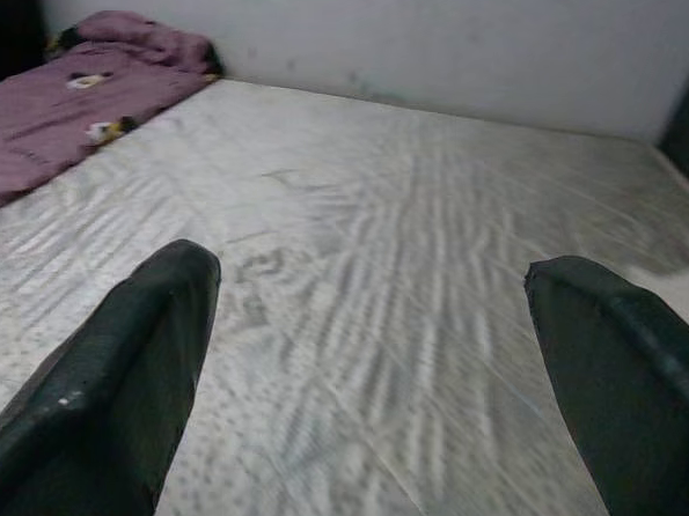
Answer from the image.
Looking at this photo, what's the depth of the surface at (133, 508)? No need to be exact. Reply in plain English.
=> 7 centimetres or so.
Find the difference in distance from the camera, the surface at (532, 251) versus the surface at (483, 327). No need to be exact. Reply in plain English.
=> About 16 centimetres.
Which of these is closer to the viewer: the surface at (210, 383) or the surface at (405, 201)? Reply in plain English.
=> the surface at (210, 383)
I'm wondering how far the surface at (475, 507) is from the surface at (483, 327). No need to be exact. Reply in plain English.
=> Estimated: 25 centimetres.
Could you tell me how far apart the surface at (405, 201) and the surface at (583, 205) really are? No need to be exact. Reply in plain English.
=> approx 37 centimetres
Pick the nearer of the surface at (583, 205) and the surface at (475, 507). Reply in plain English.
=> The closer one is the surface at (475, 507).
